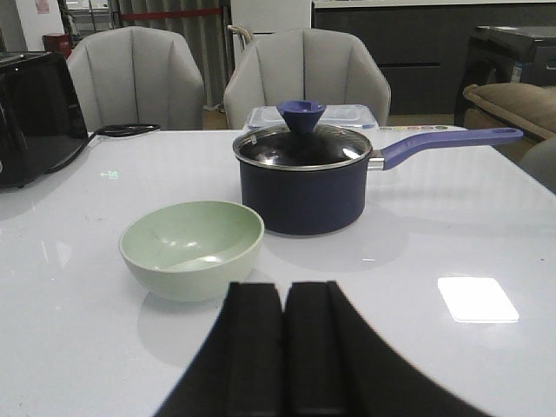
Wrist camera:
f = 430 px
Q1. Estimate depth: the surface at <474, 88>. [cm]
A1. ~168.6 cm

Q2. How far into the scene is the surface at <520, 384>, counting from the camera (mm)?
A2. ~315 mm

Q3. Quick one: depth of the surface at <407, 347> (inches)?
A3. ~13.8 in

